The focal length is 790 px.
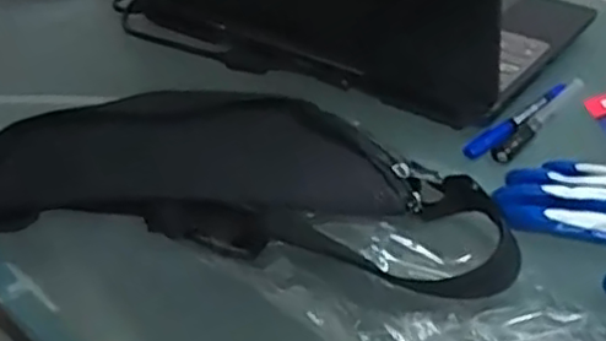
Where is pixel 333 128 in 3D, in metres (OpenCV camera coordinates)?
(0.019, -0.027, 0.515)

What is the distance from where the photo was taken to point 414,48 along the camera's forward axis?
60.0 centimetres

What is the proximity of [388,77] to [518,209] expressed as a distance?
17.2 centimetres

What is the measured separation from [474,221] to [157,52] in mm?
336

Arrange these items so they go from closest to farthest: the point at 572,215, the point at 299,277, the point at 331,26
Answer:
the point at 299,277
the point at 572,215
the point at 331,26

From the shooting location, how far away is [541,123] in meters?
0.600

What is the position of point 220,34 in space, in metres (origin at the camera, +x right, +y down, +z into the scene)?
(-0.072, -0.119, 0.702)

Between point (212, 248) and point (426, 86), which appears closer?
point (212, 248)

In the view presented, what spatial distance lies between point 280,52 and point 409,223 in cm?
22.8

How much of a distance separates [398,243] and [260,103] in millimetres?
132

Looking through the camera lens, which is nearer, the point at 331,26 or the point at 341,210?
the point at 341,210

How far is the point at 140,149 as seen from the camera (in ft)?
1.698

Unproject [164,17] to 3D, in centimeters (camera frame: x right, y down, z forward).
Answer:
(-12.6, -13.9, 73.3)

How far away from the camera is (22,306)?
0.453 metres

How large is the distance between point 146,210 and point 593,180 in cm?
28.4

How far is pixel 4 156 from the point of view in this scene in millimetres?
508

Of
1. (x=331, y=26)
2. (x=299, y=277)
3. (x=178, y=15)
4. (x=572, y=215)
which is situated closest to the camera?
(x=299, y=277)

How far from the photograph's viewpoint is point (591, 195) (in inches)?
19.43

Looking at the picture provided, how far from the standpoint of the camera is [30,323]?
44.4 cm

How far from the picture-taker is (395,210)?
49.8cm

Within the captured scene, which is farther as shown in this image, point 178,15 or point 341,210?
point 178,15

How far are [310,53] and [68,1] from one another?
0.991 ft

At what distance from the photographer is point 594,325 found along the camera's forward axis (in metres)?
0.428
